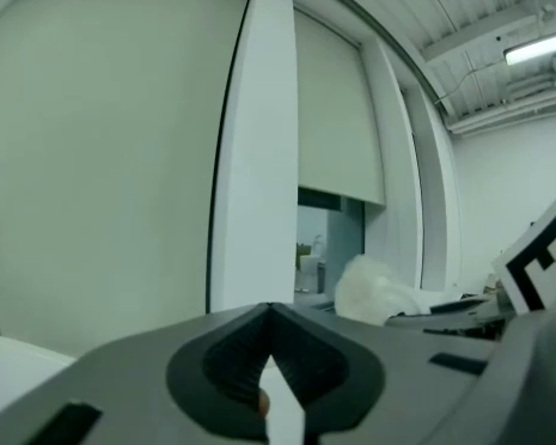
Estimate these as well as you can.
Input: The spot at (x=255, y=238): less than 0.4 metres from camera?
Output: no
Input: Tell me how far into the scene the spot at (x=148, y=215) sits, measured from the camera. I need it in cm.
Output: 50.7 centimetres
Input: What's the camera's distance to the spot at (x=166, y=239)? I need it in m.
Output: 0.532 metres
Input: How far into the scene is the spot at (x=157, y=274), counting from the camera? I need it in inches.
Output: 19.8 inches
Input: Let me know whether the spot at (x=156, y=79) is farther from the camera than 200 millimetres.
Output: yes
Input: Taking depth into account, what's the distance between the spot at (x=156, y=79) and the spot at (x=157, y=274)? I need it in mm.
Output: 741 millimetres
